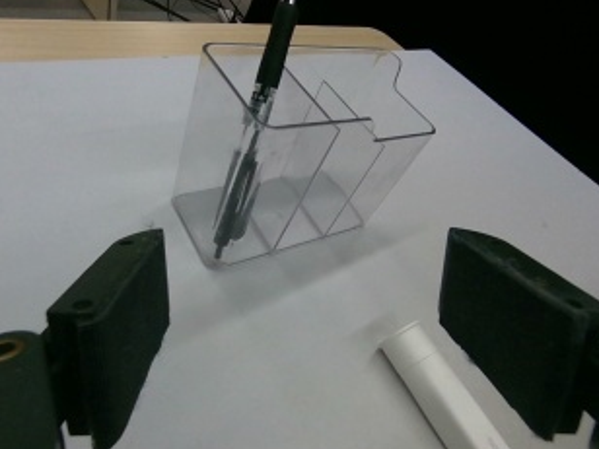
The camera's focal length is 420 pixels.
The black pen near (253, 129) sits 16.7 centimetres from the camera.
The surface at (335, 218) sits 26.7 centimetres from the camera.
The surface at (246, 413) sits 19.0 centimetres from the camera.
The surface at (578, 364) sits 7.1 centimetres from the camera.
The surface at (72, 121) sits 26.8 centimetres from the camera.
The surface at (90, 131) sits 26.8 centimetres from the camera.
